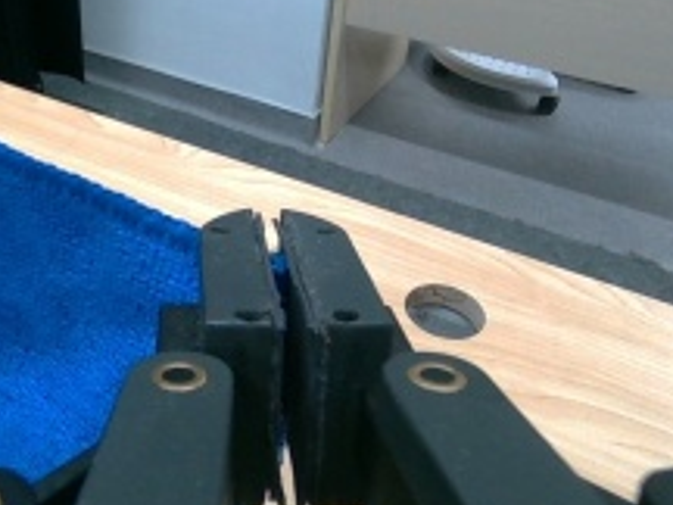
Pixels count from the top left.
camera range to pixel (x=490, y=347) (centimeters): 43
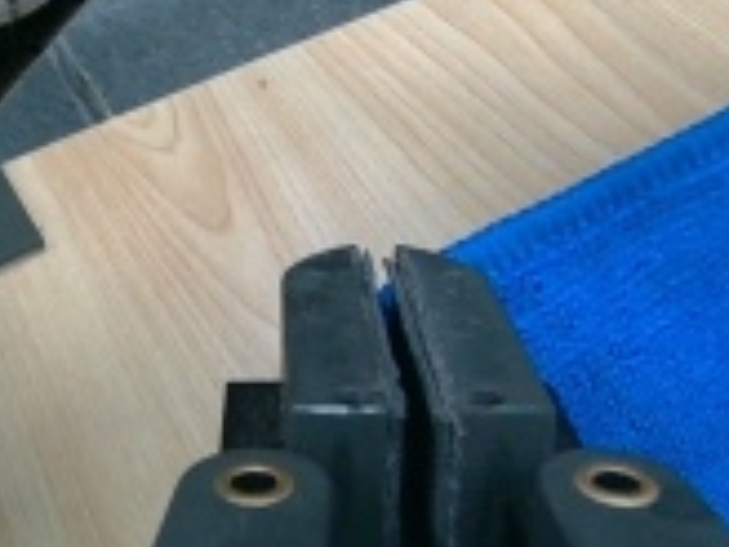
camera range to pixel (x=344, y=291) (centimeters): 10
